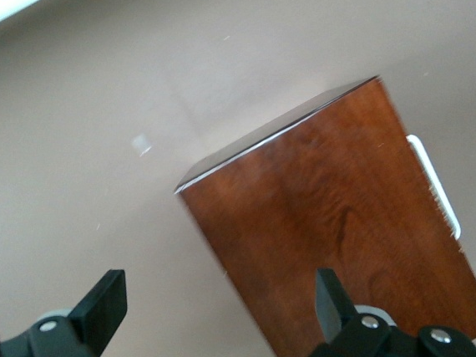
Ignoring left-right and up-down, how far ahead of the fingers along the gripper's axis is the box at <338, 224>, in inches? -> 8.0
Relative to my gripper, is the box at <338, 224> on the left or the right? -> right
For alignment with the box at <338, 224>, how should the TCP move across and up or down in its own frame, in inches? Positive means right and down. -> (4.8, 1.2)
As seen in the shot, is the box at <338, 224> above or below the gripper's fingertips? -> above
